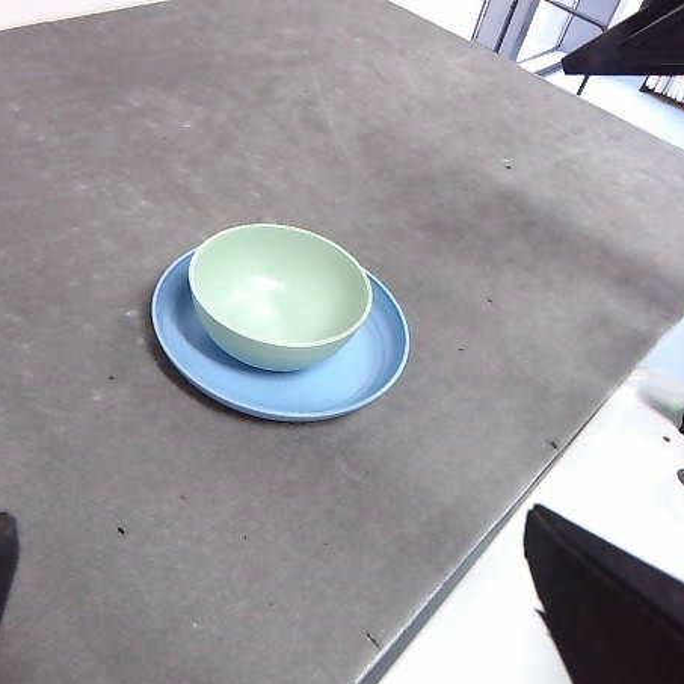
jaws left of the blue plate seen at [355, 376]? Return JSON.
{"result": true}
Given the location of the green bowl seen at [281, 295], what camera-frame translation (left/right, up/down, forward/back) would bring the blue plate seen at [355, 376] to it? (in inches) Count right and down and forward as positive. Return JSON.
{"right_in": -2.2, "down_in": -2.6, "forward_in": 1.9}
